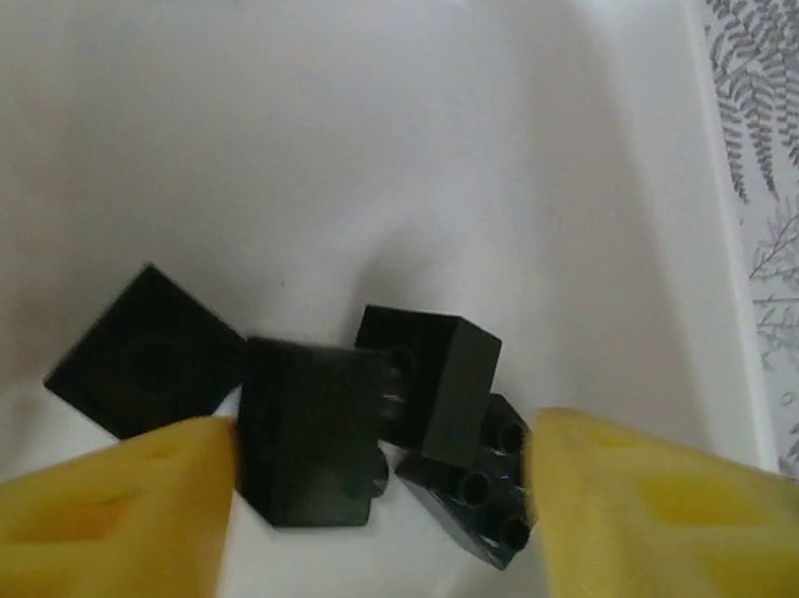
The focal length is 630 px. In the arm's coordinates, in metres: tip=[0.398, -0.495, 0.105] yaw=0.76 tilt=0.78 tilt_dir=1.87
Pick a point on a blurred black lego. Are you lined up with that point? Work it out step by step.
Blurred black lego: at (315, 431)
Where the gripper would land, going straight down: (351, 435)
Offset right in the image: about -0.006 m
Offset up in the image: about 0.001 m
Image right, in the arm's axes = (cos(yaw), sin(yaw)) = (cos(0.76), sin(0.76)) = (0.725, 0.689)
Image up, in the arm's axes = (-sin(yaw), cos(yaw)) = (-0.689, 0.725)
Move = offset right * image right + offset up * image up = -0.006 * (0.725, 0.689) + 0.001 * (-0.689, 0.725) = (-0.005, -0.003) m
Target = tip + move = (0.398, -0.495) + (-0.005, -0.003) = (0.393, -0.498) m
Length of the move = sqrt((-0.005)^2 + (-0.003)^2) = 0.006 m
Lined up (within 0.02 m)? 0.006 < 0.02, so yes
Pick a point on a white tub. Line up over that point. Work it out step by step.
White tub: at (333, 85)
Where the gripper would land, going straight down: (351, 435)
Offset right in the image: about 0.017 m, after correcting for the viewing angle (in raw pixels, the point is left of the landing spot)
Offset up in the image: about 0.090 m
Image right, in the arm's axes = (cos(yaw), sin(yaw)) = (cos(0.76), sin(0.76)) = (0.725, 0.689)
Image up, in the arm's axes = (-sin(yaw), cos(yaw)) = (-0.689, 0.725)
Move = offset right * image right + offset up * image up = 0.017 * (0.725, 0.689) + 0.090 * (-0.689, 0.725) = (-0.050, 0.077) m
Target = tip + move = (0.398, -0.495) + (-0.050, 0.077) = (0.348, -0.418) m
Length of the move = sqrt((-0.050)^2 + 0.077^2) = 0.092 m
Lined up before moving (within 0.02 m)? 0.092 >= 0.02, so no
